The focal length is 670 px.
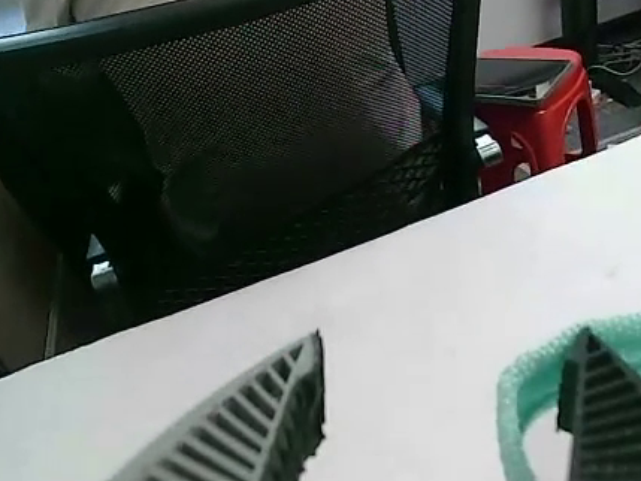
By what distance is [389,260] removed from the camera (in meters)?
0.426

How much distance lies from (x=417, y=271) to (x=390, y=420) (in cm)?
10.6

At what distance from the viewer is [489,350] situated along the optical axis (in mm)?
354

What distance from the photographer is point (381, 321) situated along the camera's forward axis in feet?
1.274

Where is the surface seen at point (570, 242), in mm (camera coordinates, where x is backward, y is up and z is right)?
(-398, -1, 150)

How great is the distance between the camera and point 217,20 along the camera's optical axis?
0.558 m

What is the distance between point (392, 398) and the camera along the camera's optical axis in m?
0.347

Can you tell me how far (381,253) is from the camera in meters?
0.432

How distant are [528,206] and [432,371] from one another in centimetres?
14.1

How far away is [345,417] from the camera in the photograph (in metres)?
0.345

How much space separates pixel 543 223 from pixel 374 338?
0.133 metres

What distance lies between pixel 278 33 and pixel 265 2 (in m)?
0.047

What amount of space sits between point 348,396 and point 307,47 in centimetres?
36.8

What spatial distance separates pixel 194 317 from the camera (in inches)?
16.90

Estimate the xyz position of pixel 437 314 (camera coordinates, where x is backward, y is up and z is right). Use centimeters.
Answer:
(-38.2, -4.2, 6.6)

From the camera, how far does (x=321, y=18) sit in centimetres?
59.6

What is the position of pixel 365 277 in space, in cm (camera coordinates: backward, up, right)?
(-41.9, -2.3, 2.8)

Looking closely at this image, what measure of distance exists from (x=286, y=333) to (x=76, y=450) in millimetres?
126
